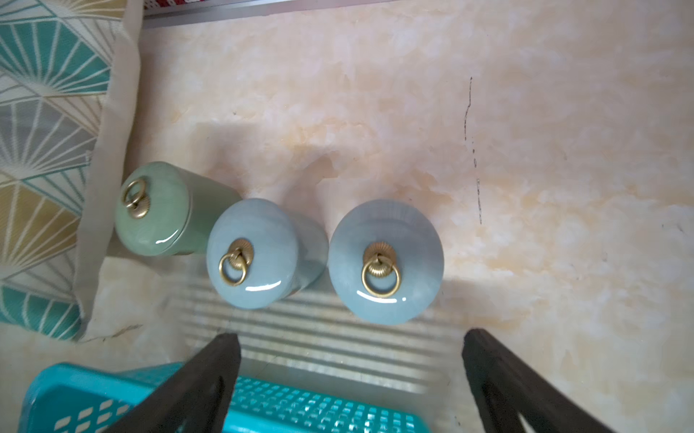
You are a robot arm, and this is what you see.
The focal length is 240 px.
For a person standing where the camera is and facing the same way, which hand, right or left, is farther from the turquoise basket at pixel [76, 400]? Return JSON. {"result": "right"}
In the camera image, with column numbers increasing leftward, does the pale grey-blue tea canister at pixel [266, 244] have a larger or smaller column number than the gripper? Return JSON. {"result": "larger"}
